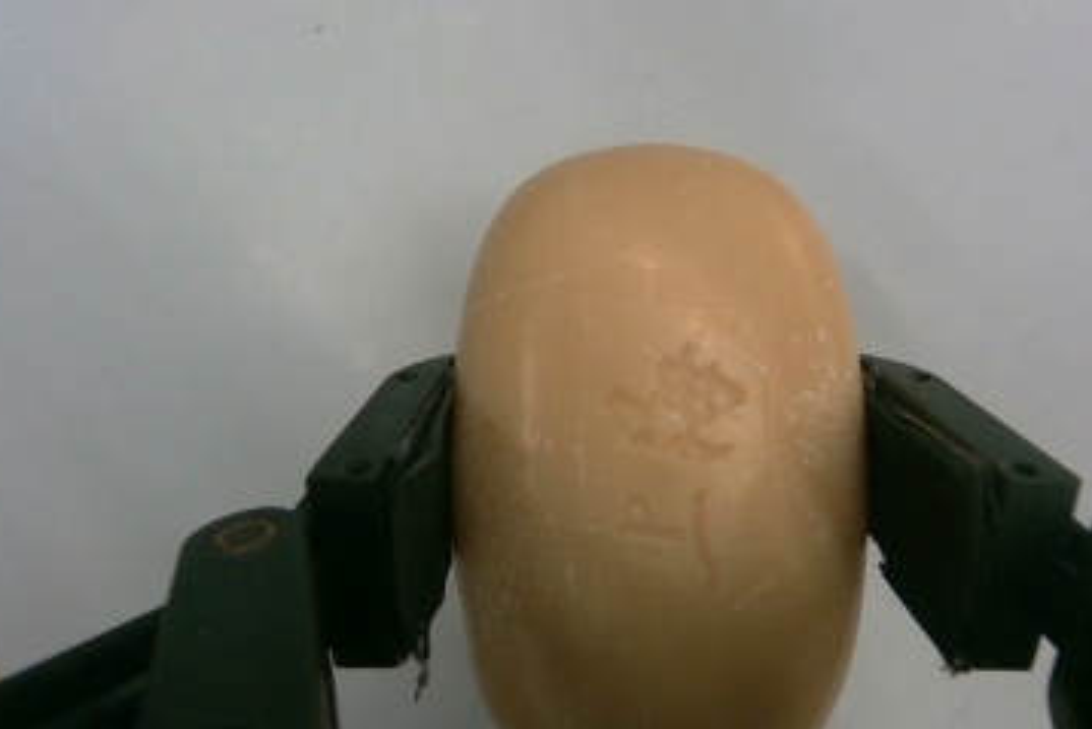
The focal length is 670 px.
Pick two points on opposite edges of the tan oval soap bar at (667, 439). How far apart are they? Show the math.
Real size ≈ 5.2 cm
Edges: (456, 439), (861, 439)
Size in pixels = 861 - 456 = 405 px
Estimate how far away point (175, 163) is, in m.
0.15
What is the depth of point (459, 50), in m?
0.16
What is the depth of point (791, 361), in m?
0.08
